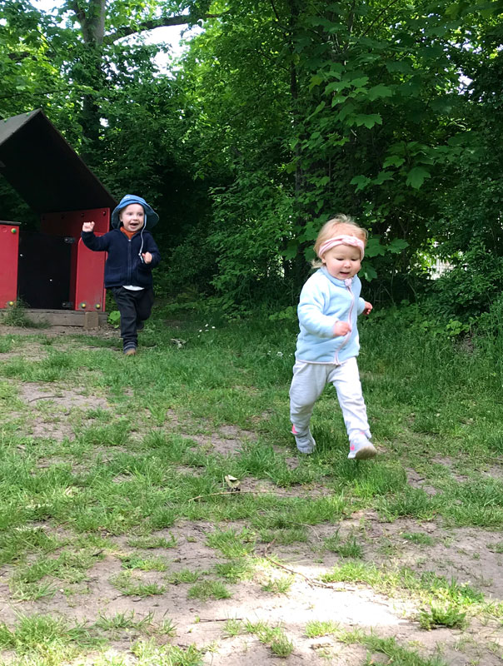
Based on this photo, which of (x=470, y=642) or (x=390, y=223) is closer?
(x=470, y=642)

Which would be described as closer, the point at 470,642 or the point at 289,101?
the point at 470,642

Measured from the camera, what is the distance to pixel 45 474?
10.6 feet

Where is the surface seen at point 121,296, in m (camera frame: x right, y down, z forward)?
(-1.49, -0.41, 7.23)

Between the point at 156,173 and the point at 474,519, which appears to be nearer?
the point at 474,519

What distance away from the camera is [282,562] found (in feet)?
8.31

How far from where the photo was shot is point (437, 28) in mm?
6277

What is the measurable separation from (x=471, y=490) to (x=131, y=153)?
11108mm

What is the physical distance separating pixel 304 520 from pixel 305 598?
0.68m

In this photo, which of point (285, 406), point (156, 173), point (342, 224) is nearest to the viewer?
point (342, 224)

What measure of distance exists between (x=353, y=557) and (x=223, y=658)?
0.88m

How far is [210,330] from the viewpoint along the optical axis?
343 inches

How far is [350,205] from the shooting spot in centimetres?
855

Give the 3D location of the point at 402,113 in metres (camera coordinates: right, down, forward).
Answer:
(1.93, -2.81, 8.12)

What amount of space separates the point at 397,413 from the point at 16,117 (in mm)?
7111

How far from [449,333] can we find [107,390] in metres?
3.72

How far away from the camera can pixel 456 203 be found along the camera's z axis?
25.0 feet

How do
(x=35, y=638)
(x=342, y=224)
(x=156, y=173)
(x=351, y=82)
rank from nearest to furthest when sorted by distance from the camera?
1. (x=35, y=638)
2. (x=342, y=224)
3. (x=351, y=82)
4. (x=156, y=173)

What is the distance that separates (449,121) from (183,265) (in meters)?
5.98

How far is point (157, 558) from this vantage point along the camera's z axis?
2.50m

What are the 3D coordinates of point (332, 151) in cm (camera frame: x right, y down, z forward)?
(105, -236, 823)

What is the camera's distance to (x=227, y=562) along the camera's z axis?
2.50 meters

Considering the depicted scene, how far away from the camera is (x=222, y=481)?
11.1 ft
